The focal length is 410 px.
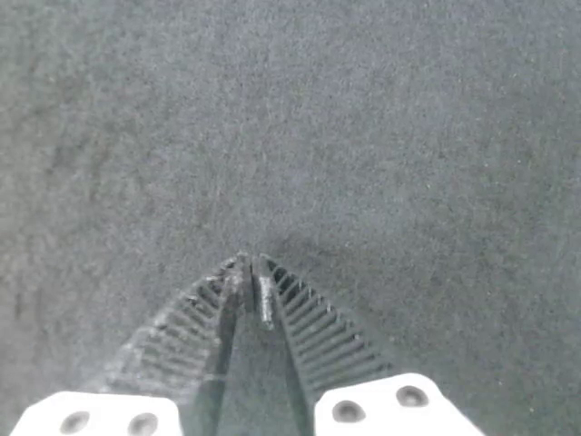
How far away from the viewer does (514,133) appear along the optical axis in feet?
0.45

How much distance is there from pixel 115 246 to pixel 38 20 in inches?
2.97

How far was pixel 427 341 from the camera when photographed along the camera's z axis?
0.14 m

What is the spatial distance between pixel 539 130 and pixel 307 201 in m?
0.08

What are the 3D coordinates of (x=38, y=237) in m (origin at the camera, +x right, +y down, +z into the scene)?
(-0.077, 0.008, 0.129)

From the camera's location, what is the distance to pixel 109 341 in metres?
0.13

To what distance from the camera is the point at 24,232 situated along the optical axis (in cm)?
12.9

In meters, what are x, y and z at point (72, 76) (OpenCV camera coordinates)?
(-0.067, -0.042, 0.130)

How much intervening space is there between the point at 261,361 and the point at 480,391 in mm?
72

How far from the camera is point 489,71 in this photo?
0.14 m

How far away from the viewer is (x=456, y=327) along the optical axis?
0.445 feet

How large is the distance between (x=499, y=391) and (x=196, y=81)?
14.1 centimetres

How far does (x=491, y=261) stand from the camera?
0.448 feet

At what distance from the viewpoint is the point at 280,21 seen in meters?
0.13

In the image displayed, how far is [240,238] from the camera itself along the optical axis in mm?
133

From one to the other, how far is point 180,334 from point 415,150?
93mm

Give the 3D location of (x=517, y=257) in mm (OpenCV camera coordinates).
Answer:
(77, 15, 137)

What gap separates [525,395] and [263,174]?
0.11 m
